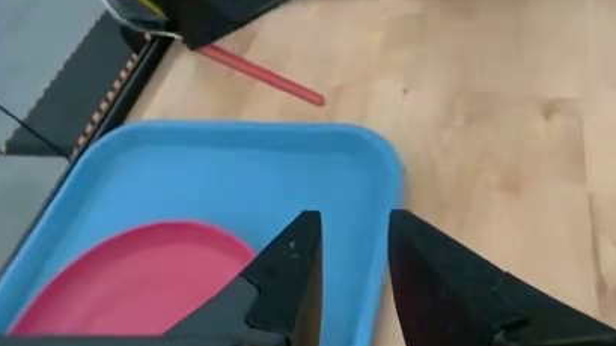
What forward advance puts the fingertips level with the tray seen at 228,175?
Approx. 347 mm.
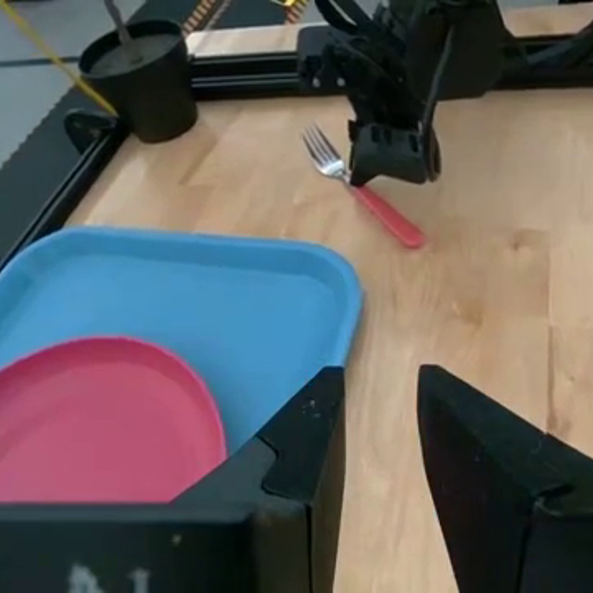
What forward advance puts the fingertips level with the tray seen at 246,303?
Approx. 328 mm.
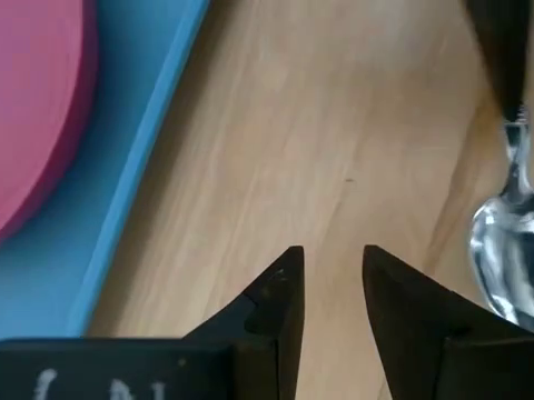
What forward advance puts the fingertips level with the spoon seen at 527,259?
Approx. 33 mm.
